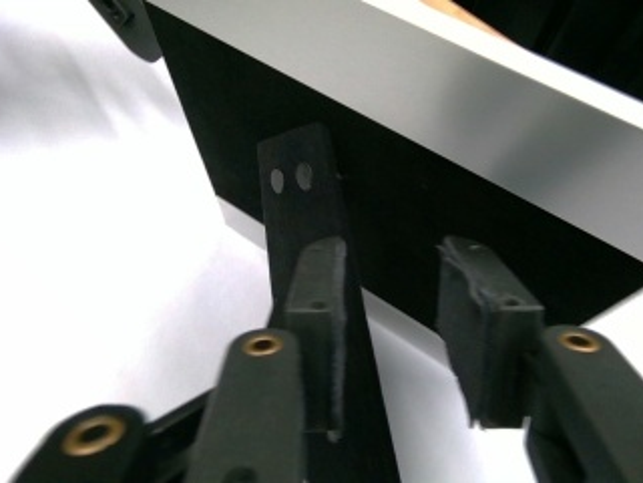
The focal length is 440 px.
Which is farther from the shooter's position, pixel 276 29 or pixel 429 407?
pixel 429 407

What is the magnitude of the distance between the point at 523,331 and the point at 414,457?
5.11 inches

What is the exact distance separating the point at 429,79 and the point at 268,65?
49 mm

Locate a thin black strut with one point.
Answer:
(304, 192)

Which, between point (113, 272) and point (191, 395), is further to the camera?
point (113, 272)

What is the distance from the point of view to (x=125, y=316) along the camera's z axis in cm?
20.1

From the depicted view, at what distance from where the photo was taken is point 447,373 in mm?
202

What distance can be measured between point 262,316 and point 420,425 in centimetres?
8.6

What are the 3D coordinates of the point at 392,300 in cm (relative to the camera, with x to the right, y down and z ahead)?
(3.1, 2.5, 18.4)

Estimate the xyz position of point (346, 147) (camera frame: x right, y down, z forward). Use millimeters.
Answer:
(7, -24, 114)

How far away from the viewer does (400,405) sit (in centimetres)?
19.0

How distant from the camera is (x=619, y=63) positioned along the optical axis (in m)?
1.723

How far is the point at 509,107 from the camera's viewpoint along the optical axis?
3.50 inches

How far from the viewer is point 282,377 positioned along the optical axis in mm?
61

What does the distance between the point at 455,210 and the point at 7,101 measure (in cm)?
29.2

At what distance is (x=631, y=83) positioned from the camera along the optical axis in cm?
177.6

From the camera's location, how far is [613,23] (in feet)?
5.342

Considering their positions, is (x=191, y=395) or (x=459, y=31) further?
(x=191, y=395)
